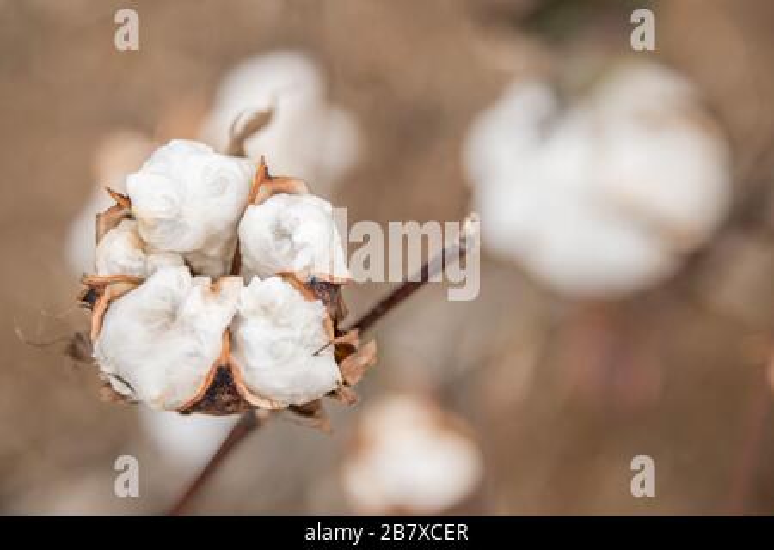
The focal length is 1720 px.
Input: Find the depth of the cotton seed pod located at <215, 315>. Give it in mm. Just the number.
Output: 358
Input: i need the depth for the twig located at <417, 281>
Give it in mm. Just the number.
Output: 377
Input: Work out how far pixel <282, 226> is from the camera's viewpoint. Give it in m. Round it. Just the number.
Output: 0.36
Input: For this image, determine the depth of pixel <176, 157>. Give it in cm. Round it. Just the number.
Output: 37
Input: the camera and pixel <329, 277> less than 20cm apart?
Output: No.
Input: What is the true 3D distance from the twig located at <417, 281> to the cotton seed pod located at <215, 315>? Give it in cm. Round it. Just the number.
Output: 5
